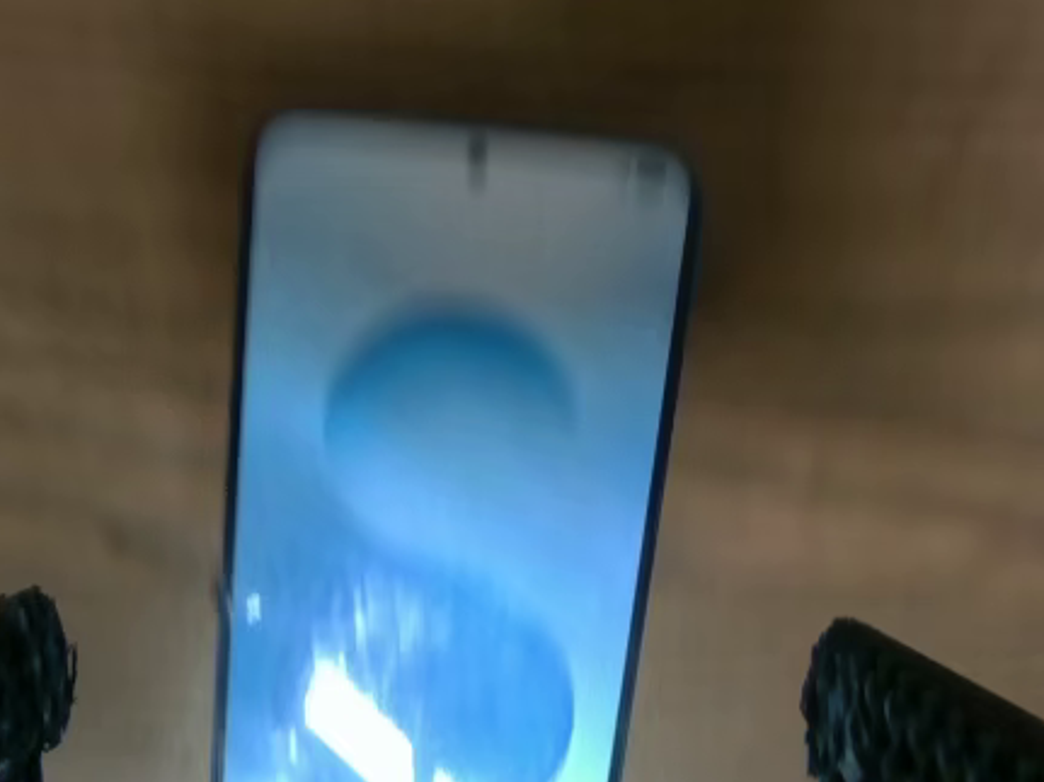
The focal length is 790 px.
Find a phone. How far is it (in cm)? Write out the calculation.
Location: (471, 257)
Edges: (232, 465), (657, 498)
Size in pixels = √((657 − 232)² + (498 − 465)²) = 426 px
Physical size ≈ 7.3 cm
Depth = focal length × physical size / size in pixels = 790 × 7.3 / 426 = 13.5 cm
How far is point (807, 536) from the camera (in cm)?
14.8
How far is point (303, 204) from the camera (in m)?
0.128
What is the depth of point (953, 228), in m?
0.140
